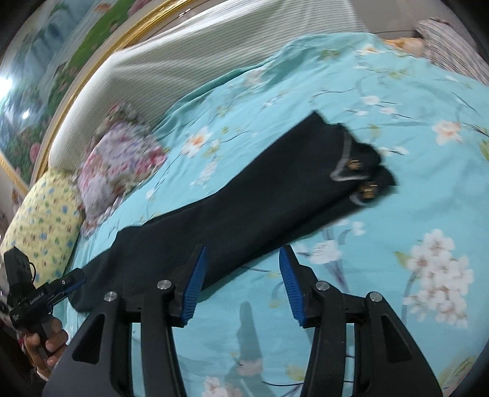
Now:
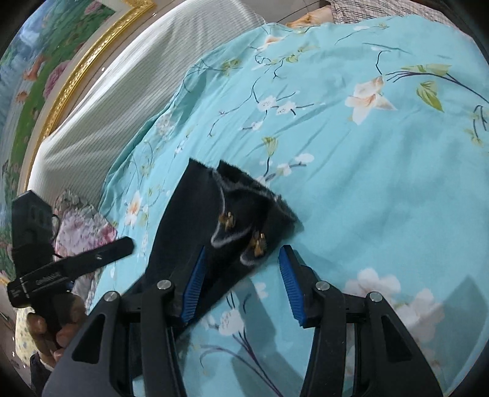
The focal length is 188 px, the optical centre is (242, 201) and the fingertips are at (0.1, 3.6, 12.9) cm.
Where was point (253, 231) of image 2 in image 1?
[366, 181]
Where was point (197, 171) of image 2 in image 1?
[317, 123]
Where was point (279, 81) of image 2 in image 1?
[383, 89]
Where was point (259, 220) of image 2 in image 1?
[372, 175]
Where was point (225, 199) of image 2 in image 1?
[351, 149]
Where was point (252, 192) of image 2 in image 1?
[376, 152]
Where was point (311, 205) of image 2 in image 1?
[405, 179]
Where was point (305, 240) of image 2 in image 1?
[399, 199]
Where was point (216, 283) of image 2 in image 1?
[319, 215]
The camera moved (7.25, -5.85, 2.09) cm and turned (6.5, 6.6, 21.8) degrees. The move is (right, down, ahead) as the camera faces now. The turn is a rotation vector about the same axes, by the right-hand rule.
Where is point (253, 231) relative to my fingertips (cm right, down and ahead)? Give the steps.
Same point in image 1: (366, 181)
Lens distortion: too large to triangulate
Estimated depth ≈ 12.5 cm
Right of the camera = (x - centre x) × depth / focal length = (253 - 242) × 12.5 / 188 = 0.7 cm
Down from the camera = (y - centre y) × depth / focal length = (231 - 201) × 12.5 / 188 = 2.0 cm
From the fingertips = (right, down, depth) - fingertips = (0.7, 2.0, 12.5) - (0.1, 3.6, 12.9) = (0.6, -1.6, -0.4) cm
Between the fingers? maybe
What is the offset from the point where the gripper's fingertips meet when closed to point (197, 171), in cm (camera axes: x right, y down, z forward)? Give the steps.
Same point in image 1: (317, 123)
Lens distortion: too large to triangulate
Estimated depth ≈ 17.1 cm
Right of the camera = (x - centre x) × depth / focal length = (197 - 242) × 17.1 / 188 = -4.1 cm
Down from the camera = (y - centre y) × depth / focal length = (171 - 201) × 17.1 / 188 = -2.7 cm
From the fingertips = (right, down, depth) - fingertips = (-4.1, -2.7, 17.1) - (0.1, 3.6, 12.9) = (-4.2, -6.3, 4.2) cm
Between the fingers? no
